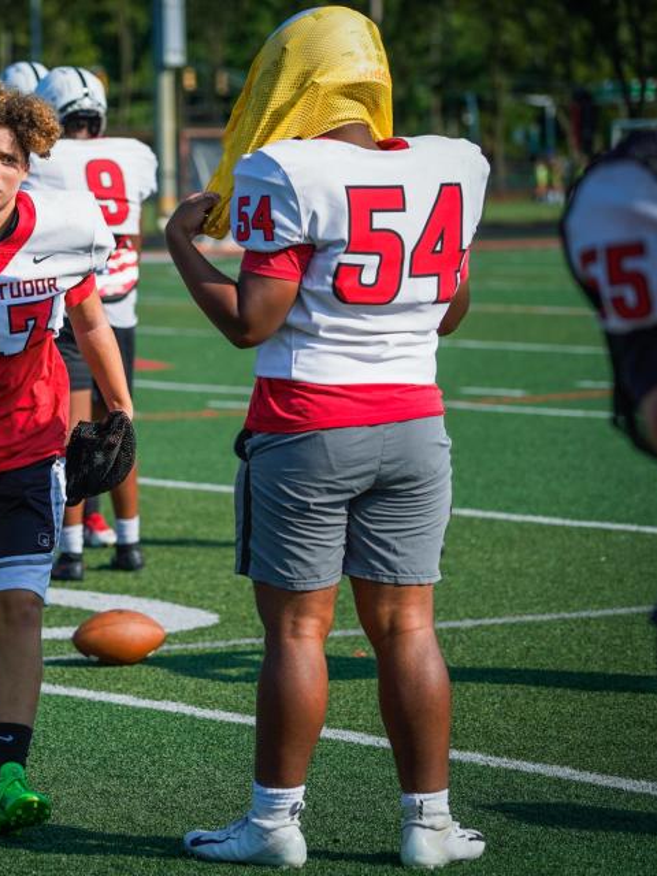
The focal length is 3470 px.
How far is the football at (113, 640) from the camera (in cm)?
1323.4
